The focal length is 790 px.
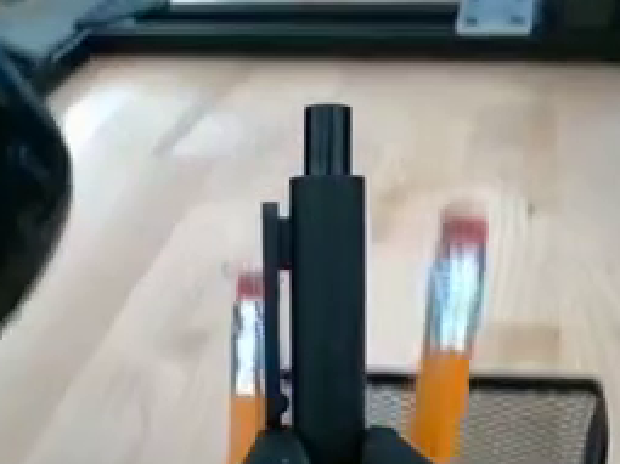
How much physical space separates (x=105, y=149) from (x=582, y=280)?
0.956 ft

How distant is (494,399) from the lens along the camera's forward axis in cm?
23.3

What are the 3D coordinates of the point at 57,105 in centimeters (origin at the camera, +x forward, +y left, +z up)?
(54.9, 17.6, 8.7)

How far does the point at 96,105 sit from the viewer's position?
0.544 m

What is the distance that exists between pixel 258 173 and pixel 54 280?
0.133m

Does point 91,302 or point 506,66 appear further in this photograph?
point 506,66

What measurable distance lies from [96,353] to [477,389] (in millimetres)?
170

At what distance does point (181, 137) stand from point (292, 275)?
40.6cm

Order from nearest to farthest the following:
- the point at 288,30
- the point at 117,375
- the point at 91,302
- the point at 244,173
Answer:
the point at 117,375 < the point at 91,302 < the point at 244,173 < the point at 288,30

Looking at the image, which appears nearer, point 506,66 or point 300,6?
point 506,66

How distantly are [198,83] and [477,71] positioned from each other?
0.626ft

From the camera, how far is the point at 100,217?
0.420 metres

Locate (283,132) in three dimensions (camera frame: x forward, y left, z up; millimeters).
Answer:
(493, 17, 60)

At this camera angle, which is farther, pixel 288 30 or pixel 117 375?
pixel 288 30

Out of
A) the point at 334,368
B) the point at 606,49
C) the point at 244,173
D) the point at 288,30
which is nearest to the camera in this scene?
the point at 334,368

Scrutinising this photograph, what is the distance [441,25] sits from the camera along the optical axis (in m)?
0.584

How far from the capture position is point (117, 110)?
21.02 inches

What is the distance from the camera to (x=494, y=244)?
380mm

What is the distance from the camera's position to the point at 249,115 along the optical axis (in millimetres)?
516

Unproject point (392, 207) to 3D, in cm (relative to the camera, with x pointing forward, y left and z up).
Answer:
(41.2, -4.2, 1.2)

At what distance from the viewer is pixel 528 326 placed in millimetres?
328

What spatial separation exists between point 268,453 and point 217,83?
1.601 ft

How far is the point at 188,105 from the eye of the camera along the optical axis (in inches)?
21.00
